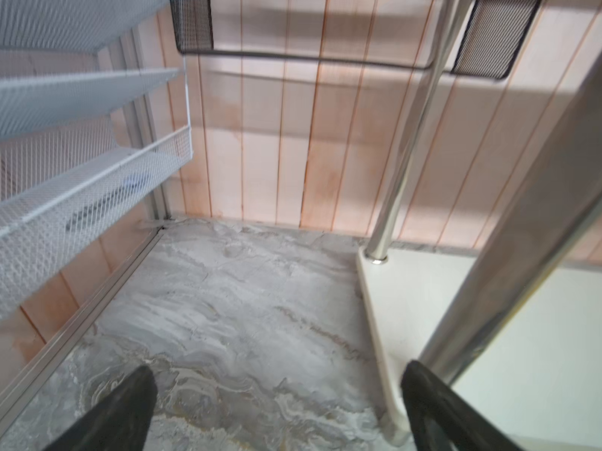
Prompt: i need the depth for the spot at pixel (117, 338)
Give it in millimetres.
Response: About 266 mm.

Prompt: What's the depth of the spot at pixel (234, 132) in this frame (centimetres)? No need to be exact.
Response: About 44 cm.

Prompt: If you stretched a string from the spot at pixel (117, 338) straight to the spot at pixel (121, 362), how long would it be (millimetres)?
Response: About 32 mm.

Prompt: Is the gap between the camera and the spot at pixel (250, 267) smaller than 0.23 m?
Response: Nope.

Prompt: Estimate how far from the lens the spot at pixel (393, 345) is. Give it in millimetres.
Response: About 231 mm.

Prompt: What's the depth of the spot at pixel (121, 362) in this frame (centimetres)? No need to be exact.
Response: About 25 cm.

